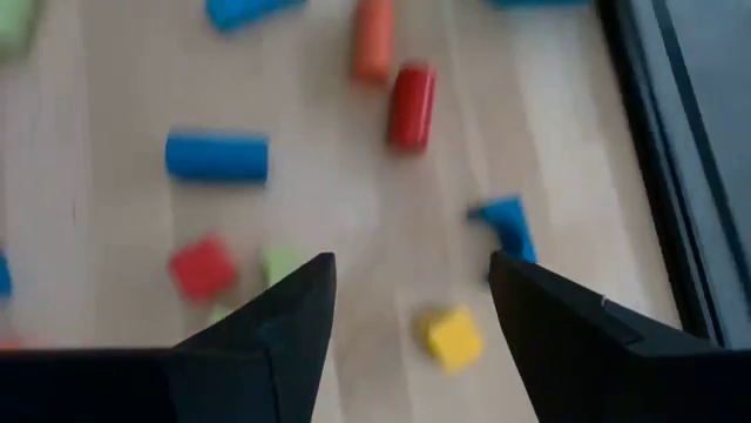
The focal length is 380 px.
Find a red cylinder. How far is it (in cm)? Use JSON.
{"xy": [410, 106], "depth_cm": 27.5}
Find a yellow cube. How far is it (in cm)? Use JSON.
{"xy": [452, 335], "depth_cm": 24.8}
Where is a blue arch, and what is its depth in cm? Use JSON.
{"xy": [506, 223], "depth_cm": 27.6}
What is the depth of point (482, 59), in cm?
32.7
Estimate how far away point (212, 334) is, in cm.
6.2
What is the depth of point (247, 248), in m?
0.261
